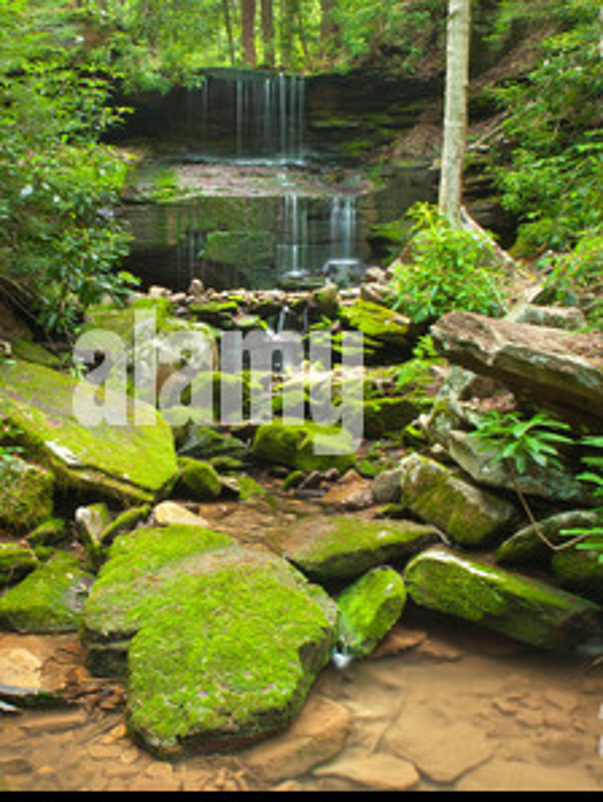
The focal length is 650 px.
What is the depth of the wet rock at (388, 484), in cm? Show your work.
Opposite edges: (386, 469), (386, 503)
Actual size ≈ 25.4 cm
Apparent size = 503 - 469 = 34 px
Distance from the camera = focal length * actual size / apparent size = 650 * 25.4 / 34 = 485.6 cm
